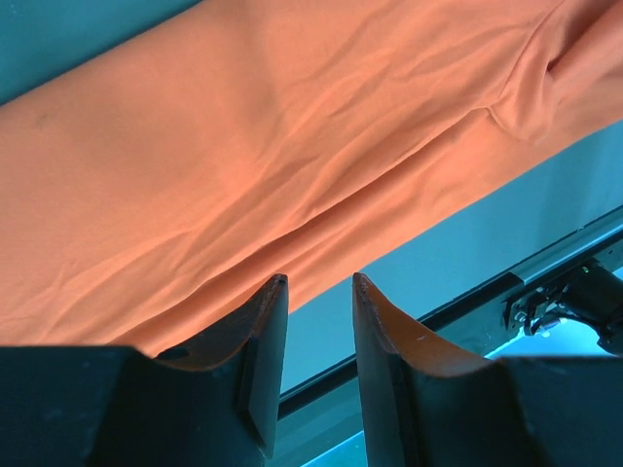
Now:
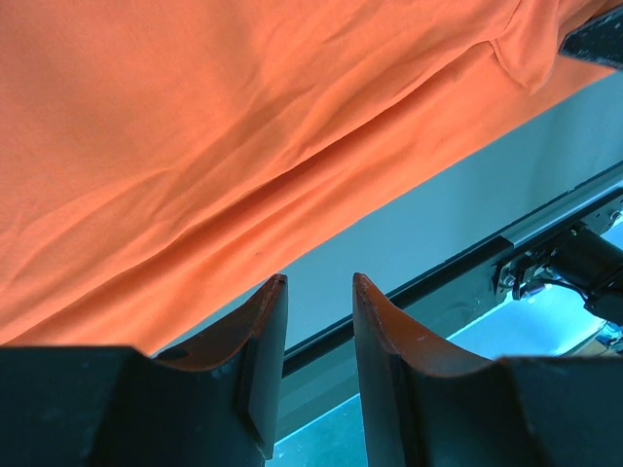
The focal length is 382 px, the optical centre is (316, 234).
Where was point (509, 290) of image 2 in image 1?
[521, 326]
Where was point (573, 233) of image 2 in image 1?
[585, 270]
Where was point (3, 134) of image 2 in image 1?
[52, 209]
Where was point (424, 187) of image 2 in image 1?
[429, 233]
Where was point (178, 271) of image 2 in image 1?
[197, 318]
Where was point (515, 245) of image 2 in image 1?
[525, 282]
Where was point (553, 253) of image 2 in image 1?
[565, 289]
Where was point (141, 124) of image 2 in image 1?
[167, 194]
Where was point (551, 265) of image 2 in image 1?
[563, 301]
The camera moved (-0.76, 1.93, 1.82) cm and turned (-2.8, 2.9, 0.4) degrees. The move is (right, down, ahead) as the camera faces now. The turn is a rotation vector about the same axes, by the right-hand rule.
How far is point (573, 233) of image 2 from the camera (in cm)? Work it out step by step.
Same point in image 1: (585, 270)
Lens distortion: small
Without the rotation = (585, 270) rotated by (2.8, -2.9, -0.4) degrees = (556, 249)
Disparity in x = 556 - 573 = -17 px
Pixels from centre = 556 - 316 = 240 px
Depth = (focal length × move right - pixels from centre × move ahead) / disparity = (382 × (-0.76) - 240 × 1.82) / (-17) = (-290.32 - 436.8) / (-17) = -727.12 / (-17) = 42.8 cm
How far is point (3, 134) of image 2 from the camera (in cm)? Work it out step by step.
Same point in image 1: (52, 209)
Lens distortion: small
Without the rotation = (52, 209) rotated by (2.8, -2.9, -0.4) degrees = (21, 191)
Disparity in y = 191 - 134 = 57 px
Pixels from centre = 191 - 234 = -43 px
Depth = (focal length × move down - pixels from centre × move ahead) / disparity = (382 × 1.93 - (-43) × 1.82) / 57 = (737.26 - (-78.26)) / 57 = 815.52 / 57 = 14.3 cm
